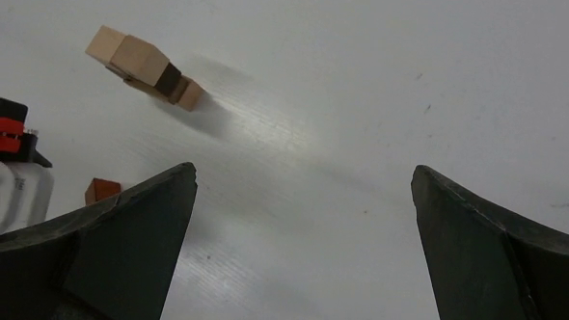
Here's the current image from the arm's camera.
Which way would a fan aimed from the light tan block near [194, 92] at the reddish-brown block near [99, 190] push the air, right or left as seen by the camera?
left
Of the light tan block near [194, 92] and the reddish-brown block near [99, 190], how many sit further left in the photo than the reddish-brown block near [99, 190]: one or none?
none
